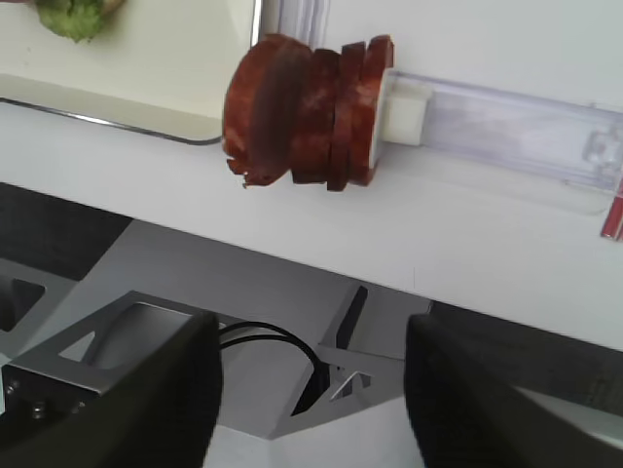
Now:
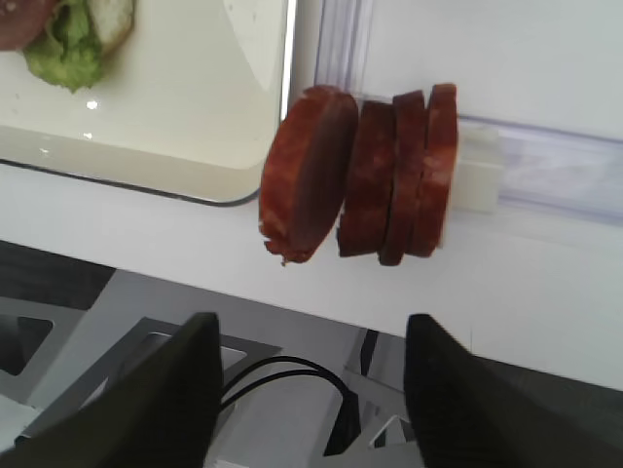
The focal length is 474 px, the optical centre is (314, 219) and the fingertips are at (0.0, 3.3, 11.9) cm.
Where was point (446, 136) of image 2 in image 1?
[375, 69]
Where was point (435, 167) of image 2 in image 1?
[366, 94]
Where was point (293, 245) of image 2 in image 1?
[252, 163]
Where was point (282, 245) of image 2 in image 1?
[243, 164]
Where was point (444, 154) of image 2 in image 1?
[372, 84]
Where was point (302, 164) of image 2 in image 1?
[258, 89]
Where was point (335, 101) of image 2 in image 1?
[291, 47]
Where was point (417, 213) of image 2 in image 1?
[350, 131]
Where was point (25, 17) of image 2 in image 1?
out of view
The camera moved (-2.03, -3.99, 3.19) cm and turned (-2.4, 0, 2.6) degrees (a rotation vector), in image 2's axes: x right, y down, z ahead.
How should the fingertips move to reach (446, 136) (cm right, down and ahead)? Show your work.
Match in image 1: (375, 69)
Lens distortion: small
Corrected for the turn = (375, 69) rotated by (2.4, 0, -2.6) degrees = (368, 44)
Disparity in y = 44 - 136 = -92 px
Pixels from centre = 44 - 219 = -175 px
Depth = (focal length * move down - pixels from centre * move ahead) / disparity = (474 * (-3.99) - (-175) * 3.19) / (-92) = (-1891.26 - (-558.25)) / (-92) = -1333.01 / (-92) = 14.5 cm
Right of the camera = (x - centre x) * depth / focal length = (446 - 314) * 14.5 / 474 = 4.0 cm
Down from the camera = (y - centre y) * depth / focal length = (136 - 219) * 14.5 / 474 = -2.5 cm
Offset = (right, down, depth) - fingertips = (4.0, -2.5, 14.5) - (0.0, 3.3, 11.9) = (4.0, -5.8, 2.6) cm
Between the fingers? no
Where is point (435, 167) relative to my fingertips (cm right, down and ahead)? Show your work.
Match in image 1: (366, 94)
Lens distortion: small
Corrected for the turn = (366, 94) rotated by (2.4, 0, -2.6) degrees = (360, 70)
Disparity in y = 70 - 167 = -97 px
Pixels from centre = 70 - 219 = -149 px
Depth = (focal length * move down - pixels from centre * move ahead) / disparity = (474 * (-3.99) - (-149) * 3.19) / (-97) = (-1891.26 - (-475.31)) / (-97) = -1415.95 / (-97) = 14.6 cm
Right of the camera = (x - centre x) * depth / focal length = (435 - 314) * 14.6 / 474 = 3.7 cm
Down from the camera = (y - centre y) * depth / focal length = (167 - 219) * 14.6 / 474 = -1.6 cm
Offset = (right, down, depth) - fingertips = (3.7, -1.6, 14.6) - (0.0, 3.3, 11.9) = (3.7, -4.9, 2.7) cm
Between the fingers? no
